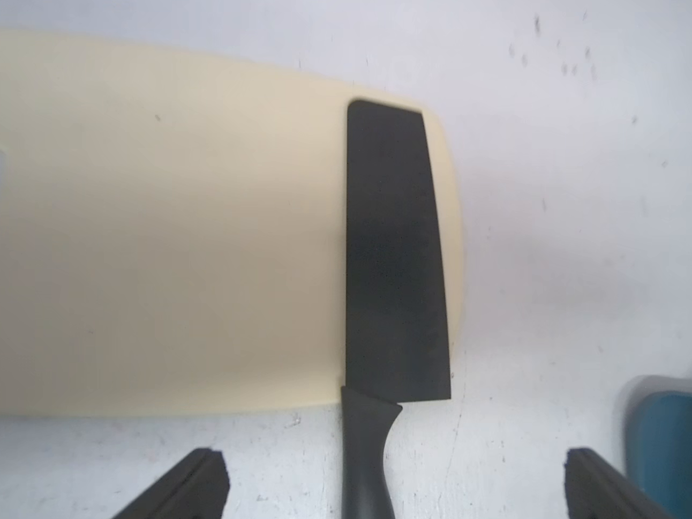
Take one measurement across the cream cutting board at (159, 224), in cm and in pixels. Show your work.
True size ≈ 20.6 cm
Endpoints: (150, 414), (169, 48)
Apparent size = √((169 − 150)² + (414 − 48)²) = 366 px
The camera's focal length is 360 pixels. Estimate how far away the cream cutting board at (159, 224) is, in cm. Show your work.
Distance from the camera = focal length × true size ÷ apparent size = 360 × 20.6 ÷ 366 = 20.3 cm
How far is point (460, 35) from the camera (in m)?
0.310
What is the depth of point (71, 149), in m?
0.203
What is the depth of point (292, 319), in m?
0.212
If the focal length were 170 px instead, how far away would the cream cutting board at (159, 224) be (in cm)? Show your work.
Distance from the camera = focal length × true size ÷ apparent size = 170 × 20.6 ÷ 366 = 9.6 cm
